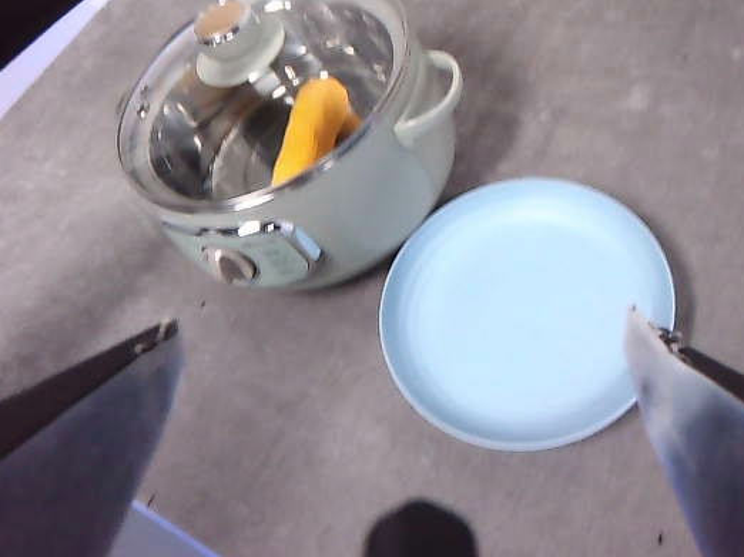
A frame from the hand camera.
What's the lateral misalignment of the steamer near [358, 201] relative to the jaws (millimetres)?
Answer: Left 35 millimetres.
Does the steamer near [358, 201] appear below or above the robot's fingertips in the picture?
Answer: Above.
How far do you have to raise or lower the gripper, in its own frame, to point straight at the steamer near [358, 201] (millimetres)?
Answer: Down 79 millimetres.
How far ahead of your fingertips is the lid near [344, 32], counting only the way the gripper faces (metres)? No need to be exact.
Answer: Roughly 0.44 metres.
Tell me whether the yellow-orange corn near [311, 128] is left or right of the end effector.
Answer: Left.
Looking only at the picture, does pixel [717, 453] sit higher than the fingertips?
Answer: No.
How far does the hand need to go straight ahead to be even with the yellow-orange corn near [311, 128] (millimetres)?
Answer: Roughly 384 millimetres.
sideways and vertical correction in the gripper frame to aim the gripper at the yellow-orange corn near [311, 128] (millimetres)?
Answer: Left 78 millimetres, down 49 millimetres.
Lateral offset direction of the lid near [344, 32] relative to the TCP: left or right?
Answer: Left.
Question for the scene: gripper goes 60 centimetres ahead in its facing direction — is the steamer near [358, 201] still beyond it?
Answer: No.
